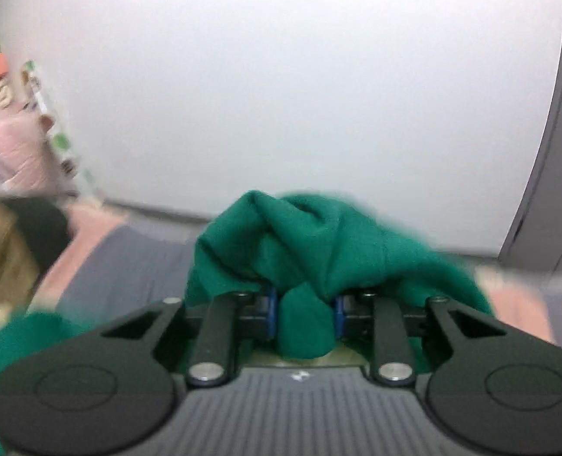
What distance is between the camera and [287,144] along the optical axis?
1290 mm

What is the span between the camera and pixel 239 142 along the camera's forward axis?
51.11 inches

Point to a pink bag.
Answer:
(6, 150)

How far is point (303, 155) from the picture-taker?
130.9cm

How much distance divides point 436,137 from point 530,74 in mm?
588

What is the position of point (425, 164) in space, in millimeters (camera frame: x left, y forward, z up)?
(-628, 1284, 272)

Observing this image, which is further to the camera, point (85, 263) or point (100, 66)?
point (100, 66)

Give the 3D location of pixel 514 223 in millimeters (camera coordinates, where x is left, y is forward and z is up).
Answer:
(-1176, 1324, -2)

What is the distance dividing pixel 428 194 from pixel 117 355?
1486mm

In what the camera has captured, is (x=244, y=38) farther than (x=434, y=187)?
No

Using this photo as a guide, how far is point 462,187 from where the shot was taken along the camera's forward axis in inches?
52.00

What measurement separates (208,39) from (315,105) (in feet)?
1.664

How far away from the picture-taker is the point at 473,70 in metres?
1.044

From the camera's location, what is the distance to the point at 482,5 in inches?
34.98

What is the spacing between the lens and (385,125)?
1212 millimetres

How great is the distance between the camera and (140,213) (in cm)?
151.9

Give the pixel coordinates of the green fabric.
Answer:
(297,237)

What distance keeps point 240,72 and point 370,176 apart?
2.285 ft

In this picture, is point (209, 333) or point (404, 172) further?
point (404, 172)
